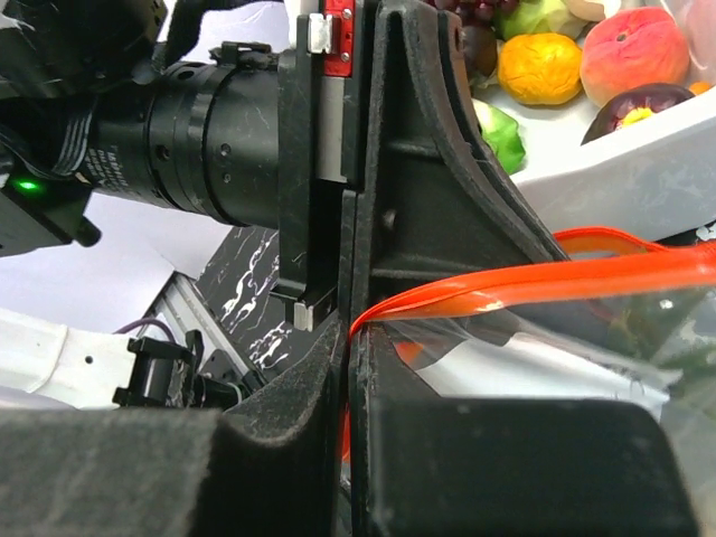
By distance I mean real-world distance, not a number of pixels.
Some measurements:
From point (41, 86) to point (86, 379) it is 343 millimetres.
From point (375, 207) to point (119, 213) it is 663 millimetres.
From point (483, 112) to point (78, 54) it is 389 millimetres.
From the lens, point (41, 86) is about 148 millimetres away.
Point (86, 379) sits 423 millimetres from the camera.
From the lens, point (483, 112) is about 463 millimetres away.
Point (375, 207) appears at a camera distance of 138 millimetres.
From where the picture was taken, point (119, 213) is about 702 millimetres away.
